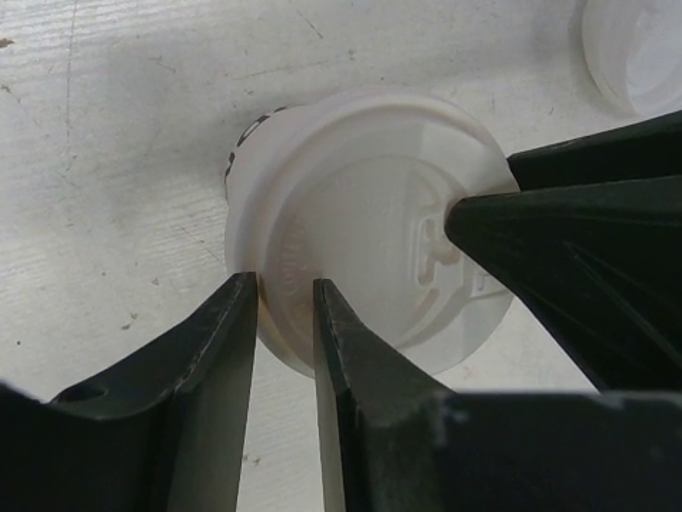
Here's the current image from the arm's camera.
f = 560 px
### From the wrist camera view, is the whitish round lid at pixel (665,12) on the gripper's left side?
No.

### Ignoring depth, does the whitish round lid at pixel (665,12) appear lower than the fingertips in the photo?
No.

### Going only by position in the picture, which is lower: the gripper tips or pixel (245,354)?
Pixel (245,354).

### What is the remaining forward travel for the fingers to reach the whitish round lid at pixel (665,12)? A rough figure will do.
18 centimetres.

